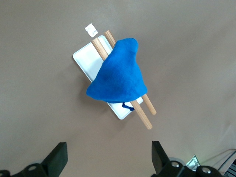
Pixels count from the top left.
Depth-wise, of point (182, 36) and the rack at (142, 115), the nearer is the rack at (142, 115).
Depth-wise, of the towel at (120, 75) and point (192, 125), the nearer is the towel at (120, 75).
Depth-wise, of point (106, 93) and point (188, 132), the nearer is point (106, 93).
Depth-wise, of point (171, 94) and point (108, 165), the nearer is point (108, 165).
